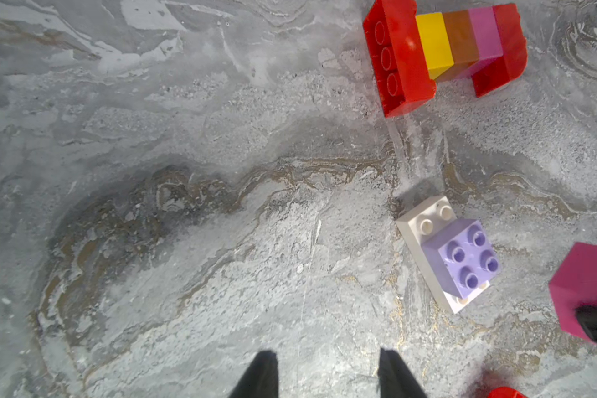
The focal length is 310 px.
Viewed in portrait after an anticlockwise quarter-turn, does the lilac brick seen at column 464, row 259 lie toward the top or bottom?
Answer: Top.
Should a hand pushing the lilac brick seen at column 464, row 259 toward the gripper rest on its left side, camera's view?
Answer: No.
